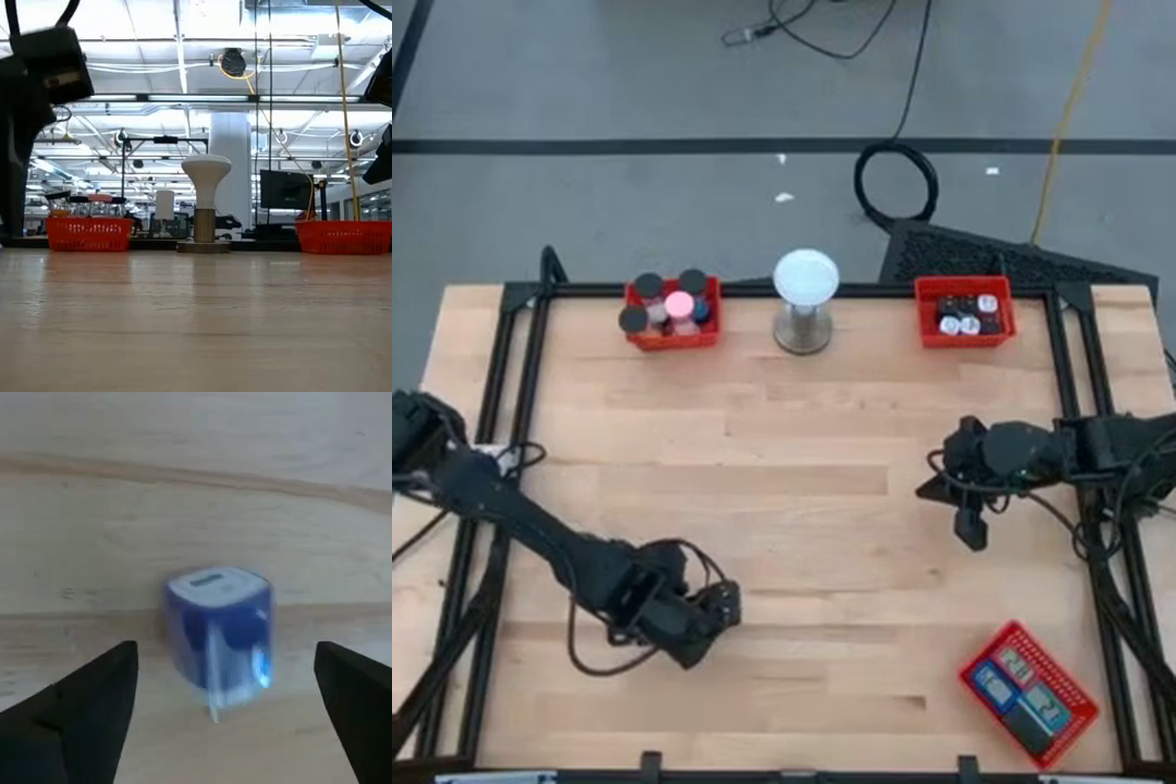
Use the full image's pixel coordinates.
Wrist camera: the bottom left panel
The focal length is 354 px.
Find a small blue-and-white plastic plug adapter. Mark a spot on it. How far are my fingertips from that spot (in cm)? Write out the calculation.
Where the fingertips would meet: at (226, 653), depth ≈ 11.0 cm
Small blue-and-white plastic plug adapter: at (220, 645), depth ≈ 10.0 cm
Ahead = object depth - fingertip depth = 10.0 - 11.0 = -1.0 cm
Right of the fingertips ≈ -0.2 cm
Down from the fingertips ≈ -0.4 cm
Total distance = √(ahead² + right² + down²) = √((-1.0)² + (-0.2)² + (-0.4)²) = 1.1 cm
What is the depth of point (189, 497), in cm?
11.3
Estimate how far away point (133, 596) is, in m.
0.121
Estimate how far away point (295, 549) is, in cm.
13.3
